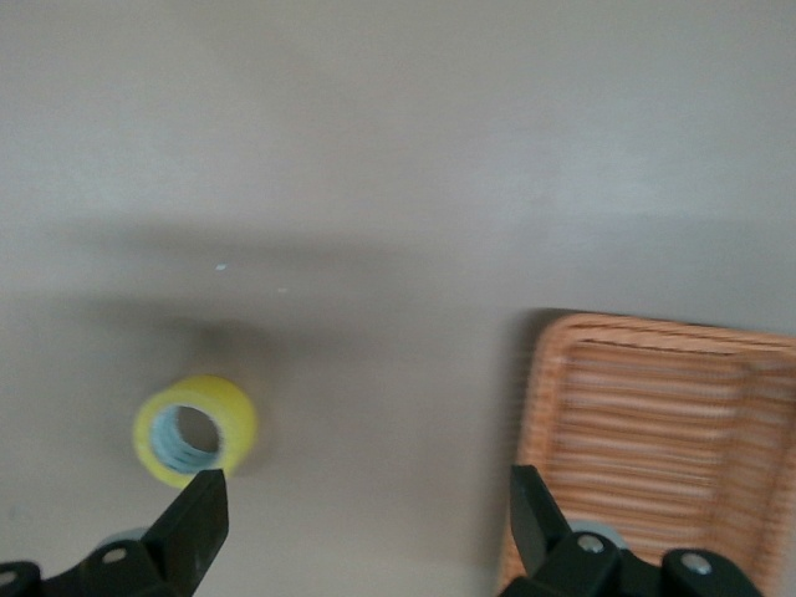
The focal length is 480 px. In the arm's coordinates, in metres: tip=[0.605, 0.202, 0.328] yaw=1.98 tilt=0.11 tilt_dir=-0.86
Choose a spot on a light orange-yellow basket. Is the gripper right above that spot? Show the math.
Light orange-yellow basket: at (659, 423)
Going straight down, the gripper lands at: (421, 312)
Error right in the picture ~ 0.239 m
Error up in the picture ~ -0.113 m
Picture right, in the arm's axes = (cos(yaw), sin(yaw)) = (cos(1.98), sin(1.98)) = (-0.398, 0.917)
Picture up, in the arm's axes = (-sin(yaw), cos(yaw)) = (-0.917, -0.398)
Move = error right * picture right + error up * picture up = 0.239 * (-0.398, 0.917) + (-0.113) * (-0.917, -0.398) = (0.008, 0.264) m
Goal = tip + move = (0.605, 0.202) + (0.008, 0.264) = (0.613, 0.466) m
Length of the move = sqrt(0.008**2 + 0.264**2) = 0.264 m
Lined up (within 0.02 m)? 0.264 >= 0.02, so no
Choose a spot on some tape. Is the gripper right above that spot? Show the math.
Tape: at (167, 454)
Going straight down, the gripper lands at: (421, 312)
Error right in the picture ~ -0.264 m
Error up in the picture ~ -0.146 m
Picture right, in the arm's axes = (cos(yaw), sin(yaw)) = (cos(1.98), sin(1.98)) = (-0.398, 0.917)
Picture up, in the arm's axes = (-sin(yaw), cos(yaw)) = (-0.917, -0.398)
Move = error right * picture right + error up * picture up = -0.264 * (-0.398, 0.917) + (-0.146) * (-0.917, -0.398) = (0.239, -0.184) m
Goal = tip + move = (0.605, 0.202) + (0.239, -0.184) = (0.844, 0.018) m
Length of the move = sqrt(0.239**2 + (-0.184)**2) = 0.302 m
Lined up (within 0.02 m)? 0.302 >= 0.02, so no
